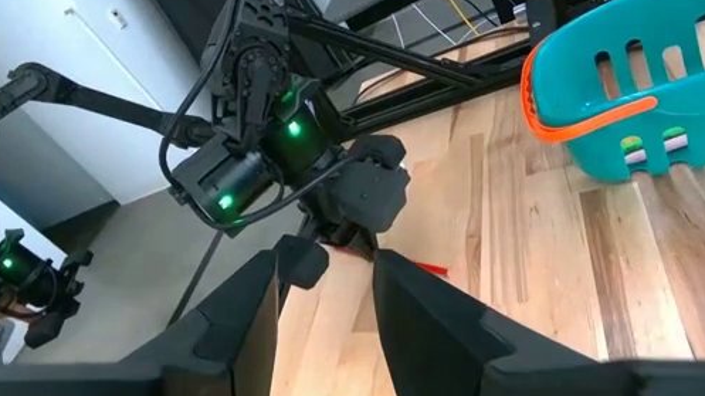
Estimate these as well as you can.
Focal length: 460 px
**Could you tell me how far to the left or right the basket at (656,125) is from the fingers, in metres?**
right 0.267 metres

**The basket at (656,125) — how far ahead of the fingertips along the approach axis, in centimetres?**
24.4 centimetres

